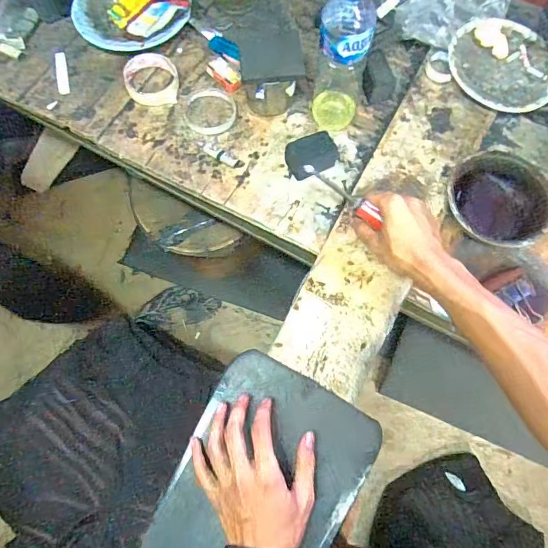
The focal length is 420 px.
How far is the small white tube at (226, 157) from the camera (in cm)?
62.7
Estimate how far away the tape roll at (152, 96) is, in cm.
67.2
